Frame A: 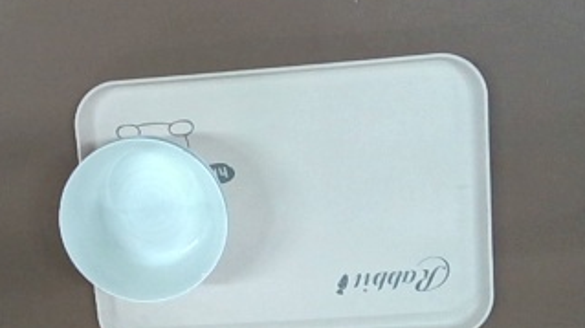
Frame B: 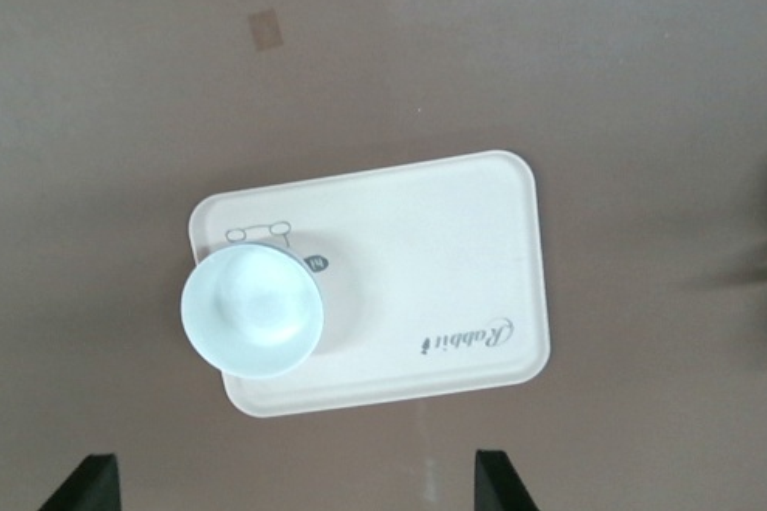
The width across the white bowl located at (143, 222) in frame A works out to 0.120 metres.
